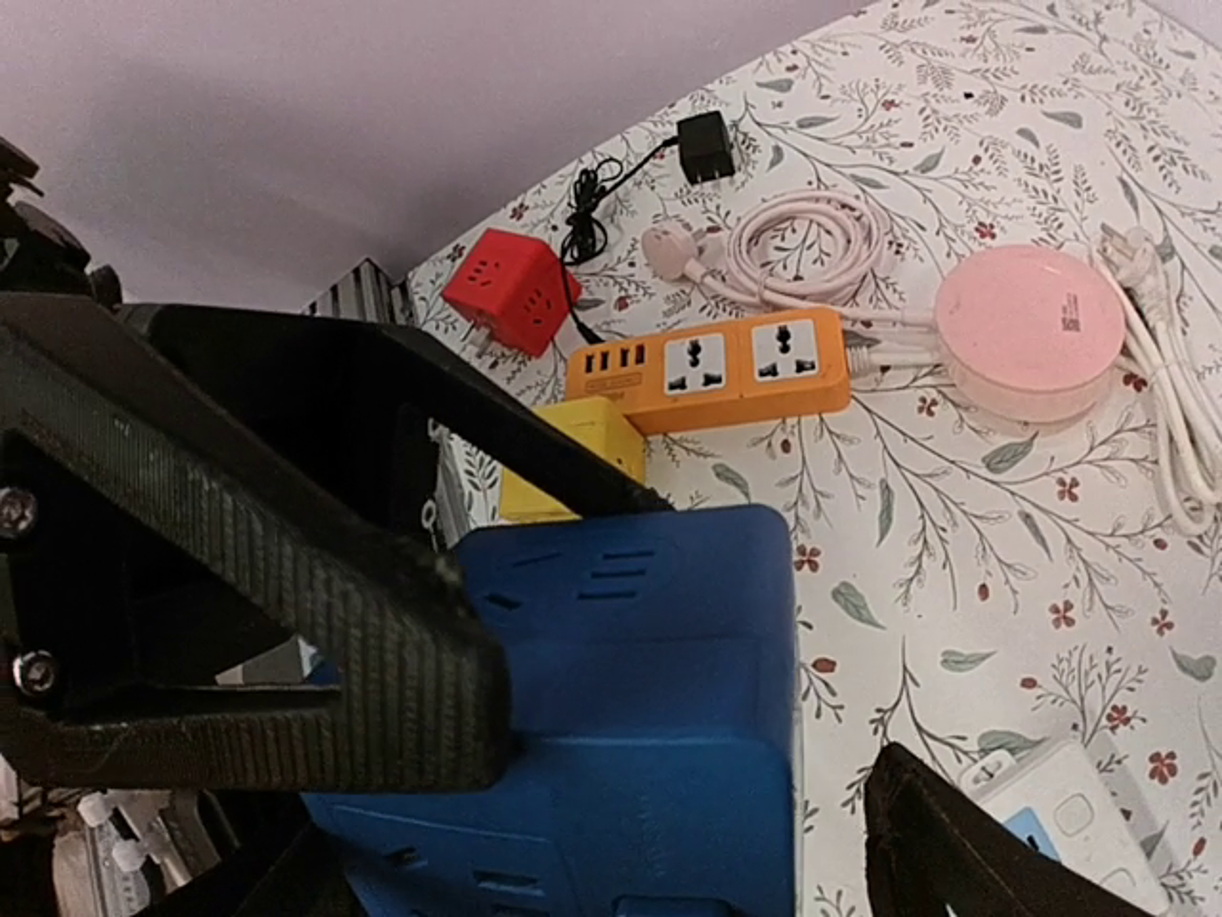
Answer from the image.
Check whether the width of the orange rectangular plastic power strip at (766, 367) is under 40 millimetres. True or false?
false
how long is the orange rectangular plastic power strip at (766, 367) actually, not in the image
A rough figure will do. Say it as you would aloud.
one hundred fifty-five millimetres
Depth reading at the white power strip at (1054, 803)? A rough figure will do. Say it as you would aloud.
one hundred ninety-seven millimetres
